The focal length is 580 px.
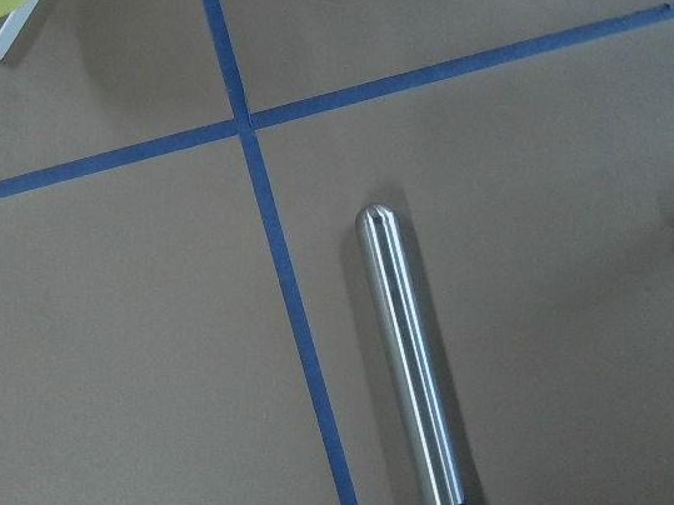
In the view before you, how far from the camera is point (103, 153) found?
1.091 ft

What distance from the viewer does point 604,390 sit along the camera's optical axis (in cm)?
35.4

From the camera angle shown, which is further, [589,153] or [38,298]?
[589,153]

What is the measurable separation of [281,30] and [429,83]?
92 millimetres

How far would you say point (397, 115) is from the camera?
345 mm

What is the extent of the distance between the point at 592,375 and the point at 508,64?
0.192 meters

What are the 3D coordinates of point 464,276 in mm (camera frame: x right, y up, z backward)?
(75, -14, -348)

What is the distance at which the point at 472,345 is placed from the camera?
34.8cm

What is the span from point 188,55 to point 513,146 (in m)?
0.199

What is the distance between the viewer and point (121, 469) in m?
0.334

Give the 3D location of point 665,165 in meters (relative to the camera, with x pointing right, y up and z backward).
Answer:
(0.197, 0.052, -0.356)

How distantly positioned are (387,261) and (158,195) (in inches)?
5.44

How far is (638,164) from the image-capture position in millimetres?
355

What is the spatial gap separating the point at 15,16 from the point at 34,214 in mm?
112

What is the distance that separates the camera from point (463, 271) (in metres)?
0.348

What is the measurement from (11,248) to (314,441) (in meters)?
0.209

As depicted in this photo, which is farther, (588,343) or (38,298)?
(588,343)

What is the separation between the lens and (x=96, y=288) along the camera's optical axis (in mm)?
333

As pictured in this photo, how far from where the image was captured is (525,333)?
0.351m

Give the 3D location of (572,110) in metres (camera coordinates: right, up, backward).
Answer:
(0.140, 0.085, -0.352)
